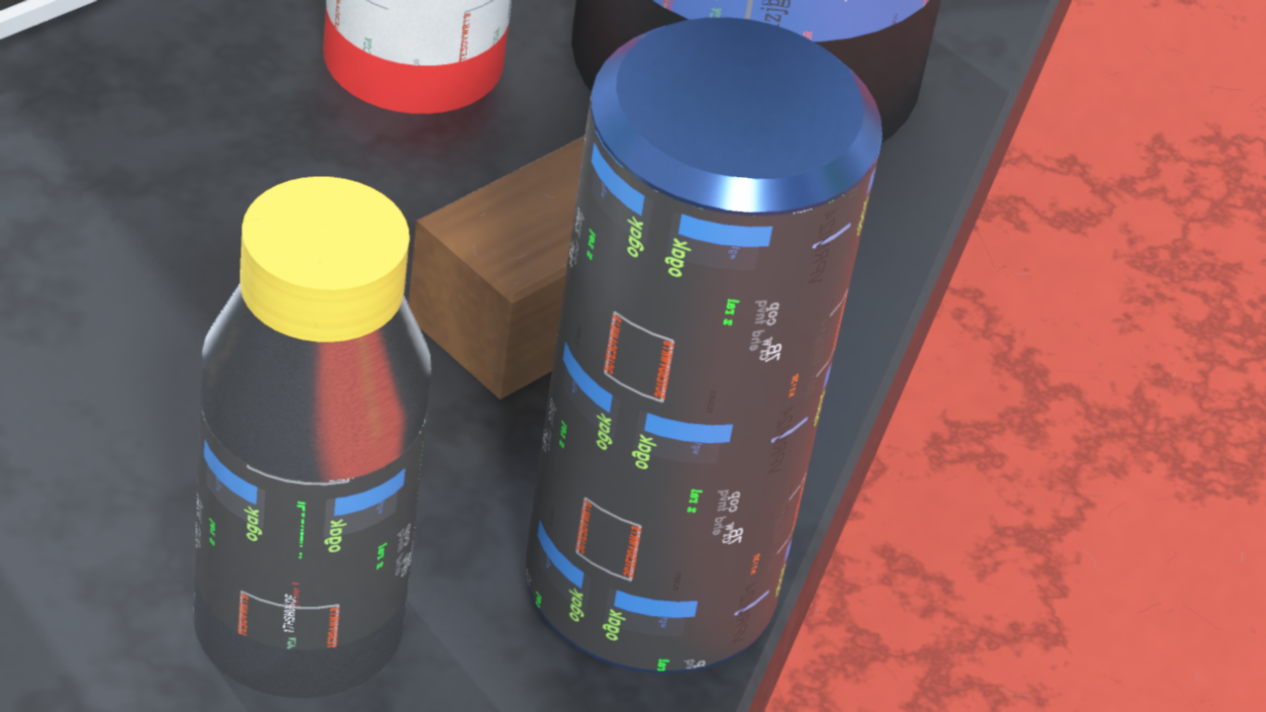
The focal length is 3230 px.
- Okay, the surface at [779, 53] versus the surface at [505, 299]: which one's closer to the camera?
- The surface at [779, 53].
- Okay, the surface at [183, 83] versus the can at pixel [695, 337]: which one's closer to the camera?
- The can at pixel [695, 337].
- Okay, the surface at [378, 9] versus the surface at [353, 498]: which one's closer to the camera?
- The surface at [353, 498].
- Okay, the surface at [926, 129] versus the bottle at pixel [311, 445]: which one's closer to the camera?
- The bottle at pixel [311, 445].
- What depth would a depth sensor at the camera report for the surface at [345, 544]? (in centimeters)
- 61.3 centimeters.
